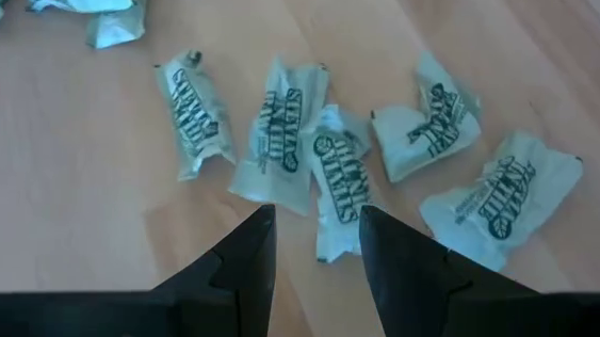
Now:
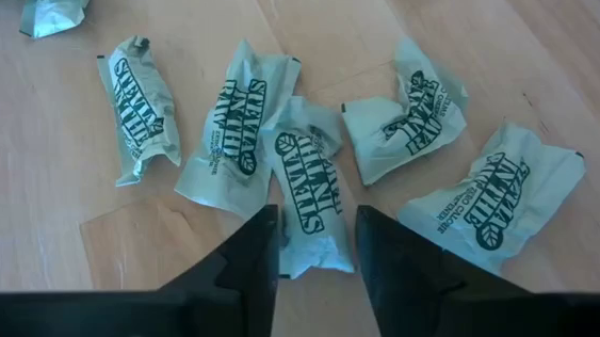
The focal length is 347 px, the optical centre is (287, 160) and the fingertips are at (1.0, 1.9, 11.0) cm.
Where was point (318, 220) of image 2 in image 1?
[352, 211]
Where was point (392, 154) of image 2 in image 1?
[416, 156]
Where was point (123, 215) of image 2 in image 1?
[182, 206]
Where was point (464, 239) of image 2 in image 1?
[478, 230]
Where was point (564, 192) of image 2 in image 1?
[564, 191]
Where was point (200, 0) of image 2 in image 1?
[242, 15]
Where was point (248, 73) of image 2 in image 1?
[285, 82]
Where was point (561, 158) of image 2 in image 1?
[562, 162]
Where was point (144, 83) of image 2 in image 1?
[200, 91]
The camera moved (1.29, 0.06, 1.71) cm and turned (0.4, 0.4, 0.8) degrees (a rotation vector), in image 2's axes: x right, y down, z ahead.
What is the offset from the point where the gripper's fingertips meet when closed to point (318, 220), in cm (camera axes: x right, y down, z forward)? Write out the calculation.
Match in image 1: (352, 211)
Lens distortion: small
Without the rotation = (352, 211) rotated by (-0.4, -0.4, -0.8) degrees = (350, 213)
Parallax in x = 350 - 318 = 32 px
Pixels from centre = 350 - 287 = 63 px
Depth = (focal length × move right - pixels from centre × move ahead) / parallax = (347 × 1.29 - 63 × 1.71) / 32 = (447.63 - 107.73) / 32 = 339.9 / 32 = 10.6 cm
Right of the camera = (x - centre x) × depth / focal length = (318 - 287) × 10.6 / 347 = 0.9 cm
Down from the camera = (y - centre y) × depth / focal length = (220 - 160) × 10.6 / 347 = 1.8 cm
Offset = (right, down, depth) - fingertips = (0.9, 1.8, 10.6) - (1.0, 1.9, 11.0) = (-0.1, -0.1, -0.4) cm
Between the fingers? yes
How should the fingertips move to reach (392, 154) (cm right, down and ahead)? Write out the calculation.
Match in image 1: (416, 156)
Lens distortion: small
Without the rotation = (416, 156) rotated by (-0.4, -0.4, -0.8) degrees = (413, 157)
Parallax in x = 413 - 392 = 21 px
Pixels from centre = 413 - 287 = 126 px
Depth = (focal length × move right - pixels from centre × move ahead) / parallax = (347 × 1.29 - 126 × 1.71) / 21 = (447.63 - 215.46) / 21 = 232.17 / 21 = 11.1 cm
Right of the camera = (x - centre x) × depth / focal length = (392 - 287) × 11.1 / 347 = 3.4 cm
Down from the camera = (y - centre y) × depth / focal length = (154 - 160) × 11.1 / 347 = -0.2 cm
Offset = (right, down, depth) - fingertips = (3.4, -0.2, 11.1) - (1.0, 1.9, 11.0) = (2.4, -2.1, 0.1) cm
Between the fingers? no
